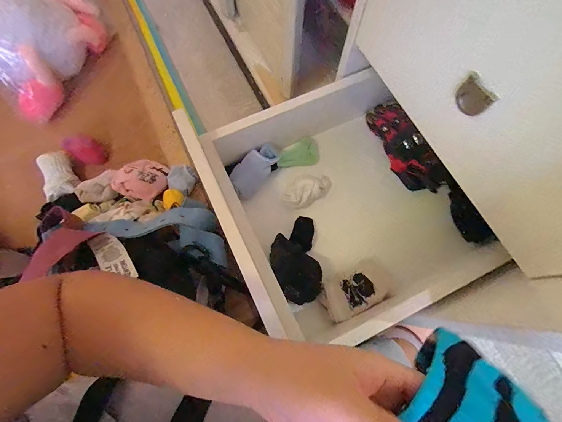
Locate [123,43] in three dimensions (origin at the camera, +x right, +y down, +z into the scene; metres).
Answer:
(-0.400, -0.425, 0.708)

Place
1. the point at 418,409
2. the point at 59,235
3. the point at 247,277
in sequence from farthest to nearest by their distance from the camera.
the point at 59,235, the point at 247,277, the point at 418,409

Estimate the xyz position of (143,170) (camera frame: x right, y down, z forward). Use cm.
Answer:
(-25.2, -7.4, 51.2)

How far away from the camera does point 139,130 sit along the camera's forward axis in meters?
0.78

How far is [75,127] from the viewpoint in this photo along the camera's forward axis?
2.286 feet

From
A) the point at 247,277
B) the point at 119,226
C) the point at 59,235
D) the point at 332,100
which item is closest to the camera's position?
the point at 247,277

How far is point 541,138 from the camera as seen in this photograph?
312mm

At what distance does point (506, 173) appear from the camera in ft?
1.10

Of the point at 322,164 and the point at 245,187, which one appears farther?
the point at 322,164

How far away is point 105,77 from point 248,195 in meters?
0.54

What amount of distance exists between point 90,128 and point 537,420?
0.92m

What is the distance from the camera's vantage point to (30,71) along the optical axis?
568mm

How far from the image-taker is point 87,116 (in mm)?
693

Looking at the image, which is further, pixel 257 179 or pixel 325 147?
pixel 325 147

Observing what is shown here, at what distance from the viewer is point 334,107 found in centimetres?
55.9

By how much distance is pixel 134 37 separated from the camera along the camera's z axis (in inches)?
28.30

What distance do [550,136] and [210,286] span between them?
0.48 metres

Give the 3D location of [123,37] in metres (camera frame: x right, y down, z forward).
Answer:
(-0.396, -0.436, 0.702)

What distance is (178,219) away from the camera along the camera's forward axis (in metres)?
0.45

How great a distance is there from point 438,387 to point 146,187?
1.644 ft

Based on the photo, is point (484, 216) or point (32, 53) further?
point (32, 53)

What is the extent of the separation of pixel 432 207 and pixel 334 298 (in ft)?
0.95

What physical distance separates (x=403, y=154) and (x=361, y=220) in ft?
0.48
